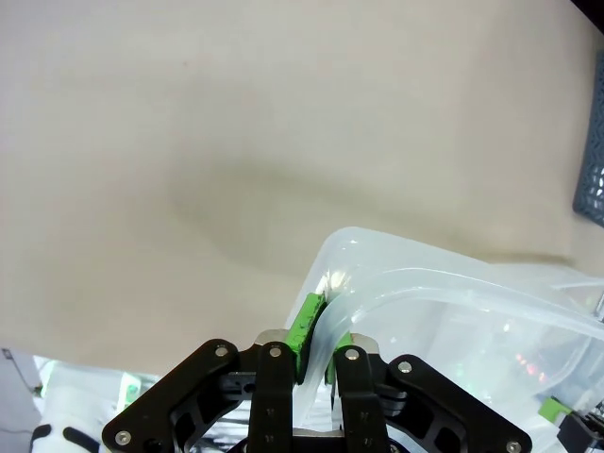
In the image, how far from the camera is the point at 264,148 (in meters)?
0.298

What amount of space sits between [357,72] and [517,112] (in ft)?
0.716

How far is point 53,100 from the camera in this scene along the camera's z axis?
234 mm

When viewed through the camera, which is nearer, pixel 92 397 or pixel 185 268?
pixel 185 268

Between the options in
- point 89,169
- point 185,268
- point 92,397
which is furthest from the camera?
point 92,397

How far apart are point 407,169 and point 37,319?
0.447m

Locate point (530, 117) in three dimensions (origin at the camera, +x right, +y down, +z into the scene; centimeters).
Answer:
(29.0, -14.4, 34.8)

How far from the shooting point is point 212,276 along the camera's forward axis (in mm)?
331

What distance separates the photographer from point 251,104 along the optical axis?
0.281m

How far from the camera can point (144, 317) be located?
1.085 ft

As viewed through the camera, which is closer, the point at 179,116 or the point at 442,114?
the point at 179,116

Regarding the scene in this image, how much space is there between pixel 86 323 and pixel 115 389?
0.215 metres

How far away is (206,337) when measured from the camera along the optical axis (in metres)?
0.356

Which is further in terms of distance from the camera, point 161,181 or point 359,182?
point 359,182

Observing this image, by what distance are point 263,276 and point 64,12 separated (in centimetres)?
32.8

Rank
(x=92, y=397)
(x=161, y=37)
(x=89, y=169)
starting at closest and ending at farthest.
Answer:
(x=161, y=37)
(x=89, y=169)
(x=92, y=397)

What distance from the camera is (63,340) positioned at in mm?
318

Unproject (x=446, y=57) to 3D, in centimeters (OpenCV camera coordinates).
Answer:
(15.0, -18.0, 30.0)

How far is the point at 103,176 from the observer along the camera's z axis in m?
0.272

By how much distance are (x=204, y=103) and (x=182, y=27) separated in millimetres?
72

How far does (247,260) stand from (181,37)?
8.54 inches

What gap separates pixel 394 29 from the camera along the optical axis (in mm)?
280

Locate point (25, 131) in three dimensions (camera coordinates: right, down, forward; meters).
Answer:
(-0.260, -0.094, 0.235)
